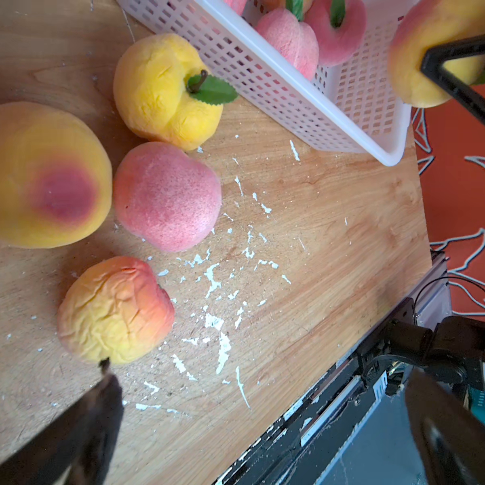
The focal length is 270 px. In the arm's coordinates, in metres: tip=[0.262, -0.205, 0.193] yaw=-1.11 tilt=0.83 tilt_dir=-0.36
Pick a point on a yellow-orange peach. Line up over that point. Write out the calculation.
Yellow-orange peach: pixel (425, 53)
Where the gripper would land: (153, 324)
Gap right in the picture ≈ 0.172 m
Gap up in the picture ≈ 0.189 m
Picture right, in the arm's axes = (cos(yaw), sin(yaw)) = (cos(-1.11), sin(-1.11)) = (0.445, -0.896)
Picture up, in the arm's axes = (-sin(yaw), cos(yaw)) = (0.896, 0.445)
Move = gap right × picture right + gap up × picture up = 0.172 × (0.445, -0.896) + 0.189 × (0.896, 0.445) = (0.246, -0.070) m
New position = tip + move = (0.262, -0.205) + (0.246, -0.070) = (0.508, -0.275) m
Distance to move = √(0.246² + (-0.070)²) = 0.256 m
Lined up already (within 0.02 m)? 0.256 ≥ 0.02, so no
